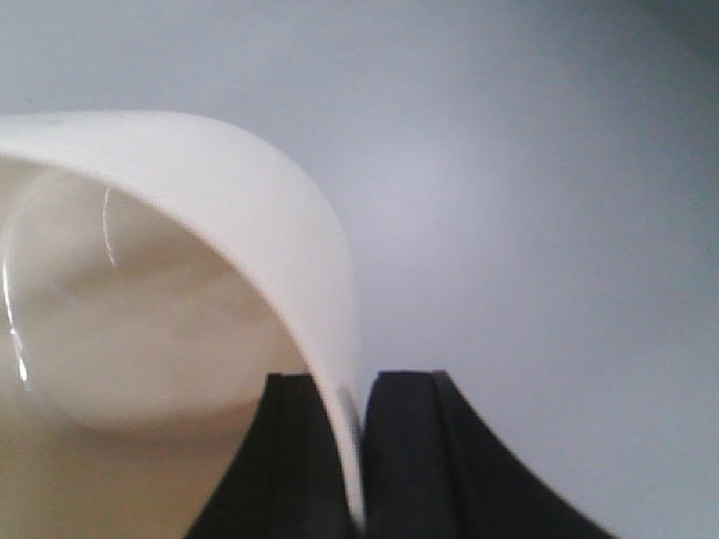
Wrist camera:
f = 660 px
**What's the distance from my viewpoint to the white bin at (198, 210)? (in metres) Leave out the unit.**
0.111

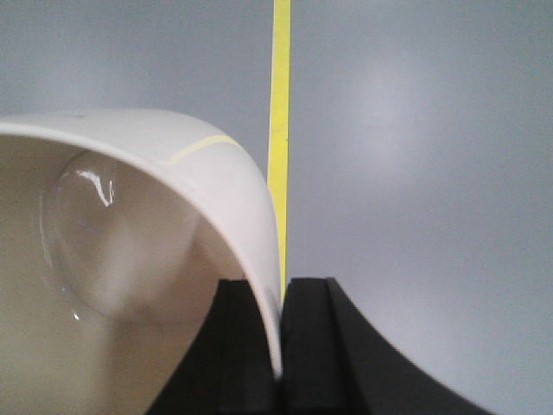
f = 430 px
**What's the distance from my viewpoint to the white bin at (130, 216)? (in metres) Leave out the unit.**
0.185

